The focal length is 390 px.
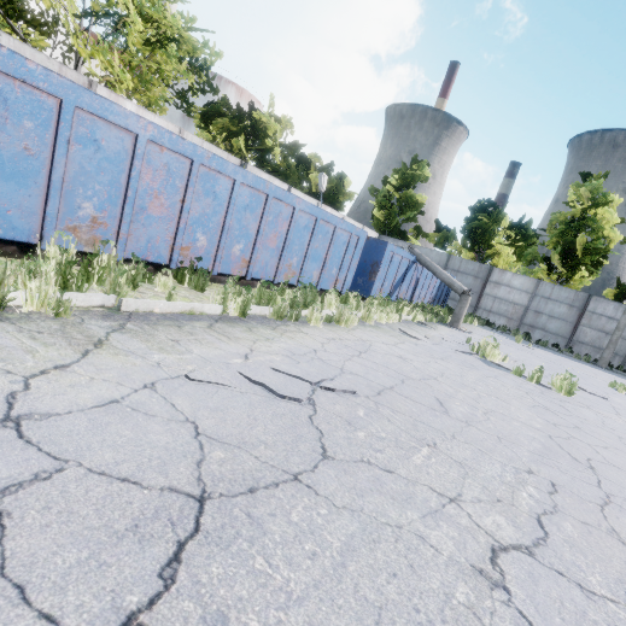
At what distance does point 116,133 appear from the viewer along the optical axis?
18.6 ft

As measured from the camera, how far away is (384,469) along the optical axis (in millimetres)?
2700

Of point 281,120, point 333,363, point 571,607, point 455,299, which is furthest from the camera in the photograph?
point 455,299

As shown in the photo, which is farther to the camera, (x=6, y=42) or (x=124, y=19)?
(x=124, y=19)

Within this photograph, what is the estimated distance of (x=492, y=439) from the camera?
400 centimetres

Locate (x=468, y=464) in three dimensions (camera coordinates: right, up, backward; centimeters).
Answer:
(135, -132, -320)

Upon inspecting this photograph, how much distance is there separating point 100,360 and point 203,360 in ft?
2.96

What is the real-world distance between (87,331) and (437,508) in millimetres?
3291

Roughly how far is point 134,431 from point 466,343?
11.0m

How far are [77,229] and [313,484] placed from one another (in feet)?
17.0

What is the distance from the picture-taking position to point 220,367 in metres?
3.53

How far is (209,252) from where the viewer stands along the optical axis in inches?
302

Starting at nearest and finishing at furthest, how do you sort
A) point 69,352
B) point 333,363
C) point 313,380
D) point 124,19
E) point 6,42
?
point 69,352 → point 313,380 → point 333,363 → point 6,42 → point 124,19

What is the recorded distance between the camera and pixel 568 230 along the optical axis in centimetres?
2394

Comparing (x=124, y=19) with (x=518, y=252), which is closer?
(x=124, y=19)

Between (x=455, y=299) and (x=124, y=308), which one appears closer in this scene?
(x=124, y=308)

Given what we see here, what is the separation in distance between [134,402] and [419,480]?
2.07 metres

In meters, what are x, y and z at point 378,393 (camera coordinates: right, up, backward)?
(0.76, -0.94, -4.35)

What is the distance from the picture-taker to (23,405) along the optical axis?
2238 mm

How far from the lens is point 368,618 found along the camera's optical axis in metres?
1.49

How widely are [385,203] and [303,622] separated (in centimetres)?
3000

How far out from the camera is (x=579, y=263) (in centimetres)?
2316

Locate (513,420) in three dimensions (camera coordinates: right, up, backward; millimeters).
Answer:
(2696, -1448, -4974)
